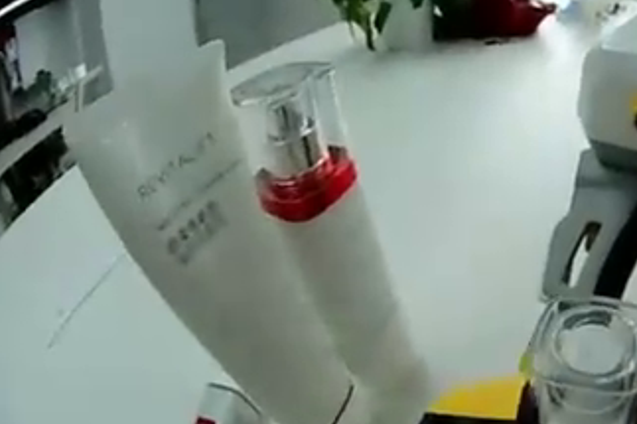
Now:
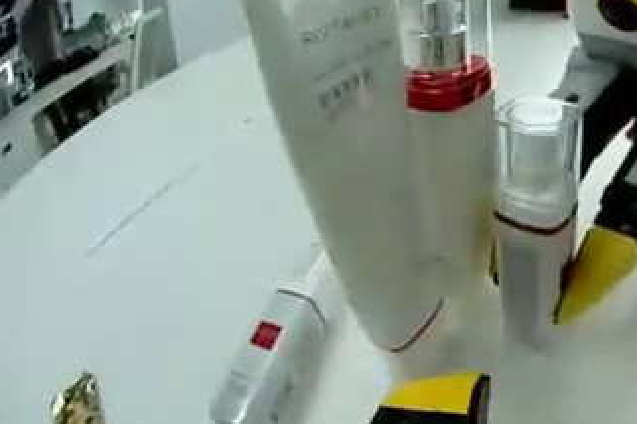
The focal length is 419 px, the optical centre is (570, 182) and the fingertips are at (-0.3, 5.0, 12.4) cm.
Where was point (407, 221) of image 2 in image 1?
[294, 326]
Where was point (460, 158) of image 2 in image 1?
[338, 254]
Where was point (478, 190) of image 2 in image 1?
[364, 278]
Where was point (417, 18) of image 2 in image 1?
[271, 123]
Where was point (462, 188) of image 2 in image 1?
[347, 280]
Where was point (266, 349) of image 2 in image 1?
out of view
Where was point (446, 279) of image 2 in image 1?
[351, 365]
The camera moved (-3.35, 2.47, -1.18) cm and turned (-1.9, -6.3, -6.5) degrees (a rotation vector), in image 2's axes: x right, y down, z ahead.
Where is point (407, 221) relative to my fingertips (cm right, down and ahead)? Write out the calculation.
In image 1: (294, 326)
Lens distortion: too large to triangulate
Depth by eye ≈ 14.5 cm
Right of the camera ≈ -6.0 cm
Down from the camera ≈ 1.4 cm
Offset = (right, down, depth) - fingertips = (-6.0, 1.4, 14.5) - (-0.3, 5.0, 12.4) = (-5.7, -3.6, 2.1) cm
Between the fingers? no
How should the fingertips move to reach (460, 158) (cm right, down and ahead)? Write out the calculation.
In image 1: (338, 254)
Lens distortion: too large to triangulate
Depth by eye ≈ 16.4 cm
Right of the camera = (x - centre x) * depth / focal length = (460 - 570) * 16.4 / 419 = -4.3 cm
Down from the camera = (y - centre y) * depth / focal length = (158 - 182) * 16.4 / 419 = -0.9 cm
Offset = (right, down, depth) - fingertips = (-4.3, -0.9, 16.4) - (-0.3, 5.0, 12.4) = (-4.0, -5.9, 4.0) cm
Between the fingers? no
